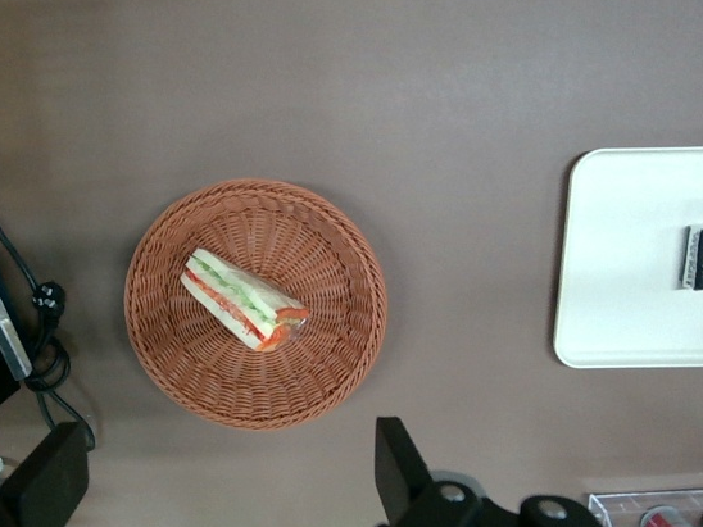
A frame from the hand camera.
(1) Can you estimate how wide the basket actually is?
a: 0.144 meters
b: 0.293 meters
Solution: b
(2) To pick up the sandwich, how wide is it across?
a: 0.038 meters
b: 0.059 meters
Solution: b
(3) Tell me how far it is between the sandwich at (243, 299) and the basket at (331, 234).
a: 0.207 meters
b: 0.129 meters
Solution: b
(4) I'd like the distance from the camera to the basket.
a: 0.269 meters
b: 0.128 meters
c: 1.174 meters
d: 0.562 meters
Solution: d
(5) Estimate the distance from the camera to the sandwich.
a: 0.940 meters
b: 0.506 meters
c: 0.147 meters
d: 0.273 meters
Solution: b
